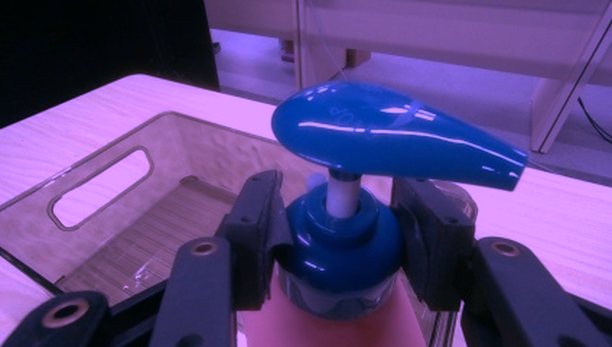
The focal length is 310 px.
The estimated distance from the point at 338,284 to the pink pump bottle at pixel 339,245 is 0.9 centimetres.
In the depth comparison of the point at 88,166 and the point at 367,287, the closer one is the point at 367,287.
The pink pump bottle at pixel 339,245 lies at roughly 7.4 centimetres from the camera.
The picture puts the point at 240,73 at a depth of 207.6 centimetres.
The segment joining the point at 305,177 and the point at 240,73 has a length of 198.9 centimetres.
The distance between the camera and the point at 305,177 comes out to 25.2 centimetres.
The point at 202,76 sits 127.1 centimetres from the camera.
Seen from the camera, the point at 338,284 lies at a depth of 7.3 centimetres.
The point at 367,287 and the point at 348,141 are 3.6 centimetres apart.
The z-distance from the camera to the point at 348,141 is 6.2 centimetres.
